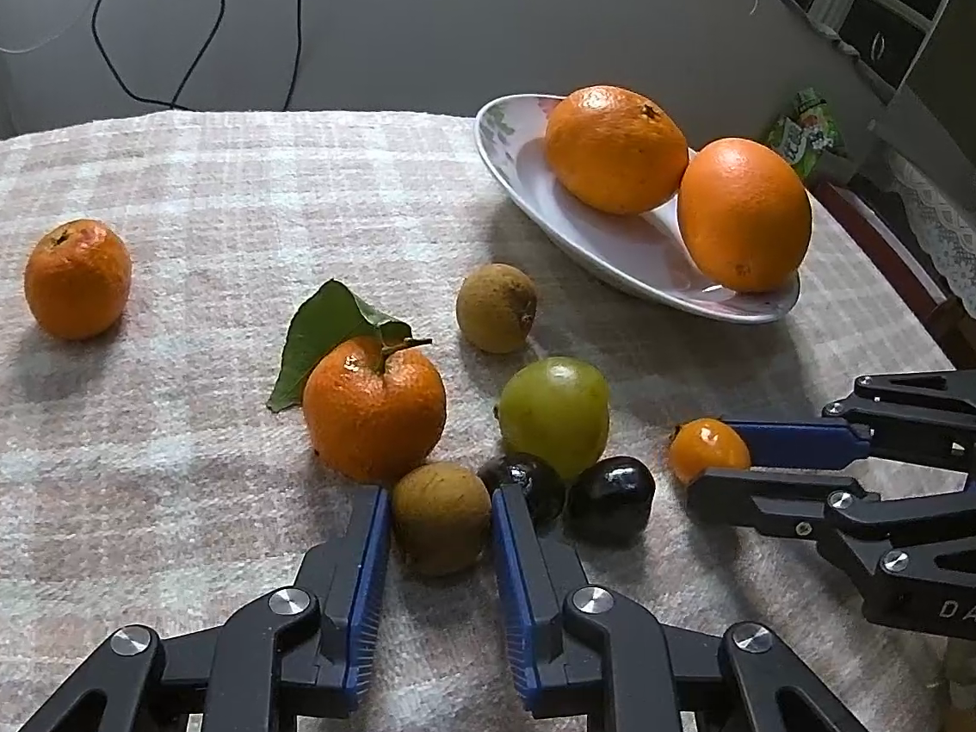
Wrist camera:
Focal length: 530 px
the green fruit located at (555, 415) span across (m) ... 0.034
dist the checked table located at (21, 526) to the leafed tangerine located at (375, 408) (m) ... 0.105
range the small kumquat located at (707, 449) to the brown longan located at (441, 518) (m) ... 0.091
